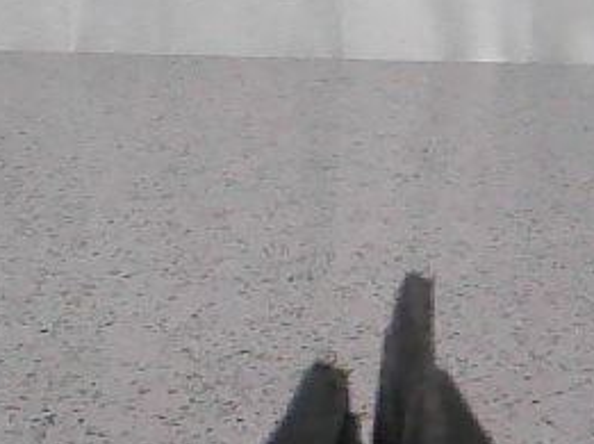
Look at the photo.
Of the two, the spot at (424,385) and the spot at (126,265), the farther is the spot at (126,265).
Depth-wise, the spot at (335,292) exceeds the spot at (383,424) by 28.0 centimeters.
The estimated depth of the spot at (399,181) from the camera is 51.5 centimeters.
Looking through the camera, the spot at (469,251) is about 43.5 centimeters away.
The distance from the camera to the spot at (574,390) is 33.2 centimeters.
